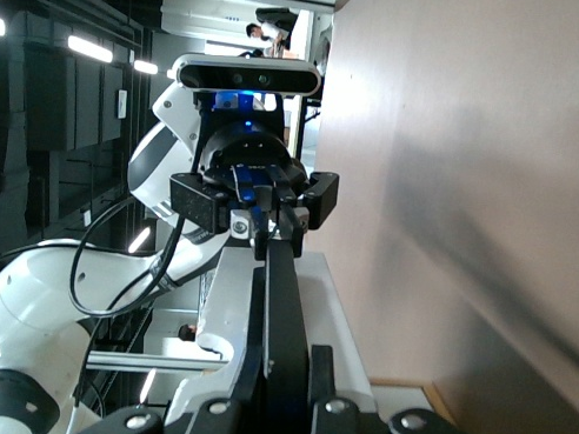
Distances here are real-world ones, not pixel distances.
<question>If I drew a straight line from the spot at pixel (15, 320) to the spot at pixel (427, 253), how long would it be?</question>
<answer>0.446 meters</answer>
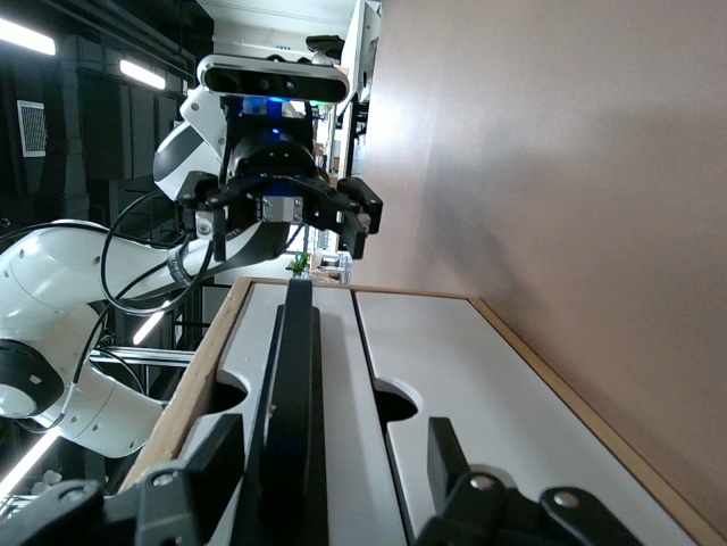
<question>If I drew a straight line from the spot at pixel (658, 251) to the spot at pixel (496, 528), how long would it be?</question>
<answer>0.150 meters</answer>
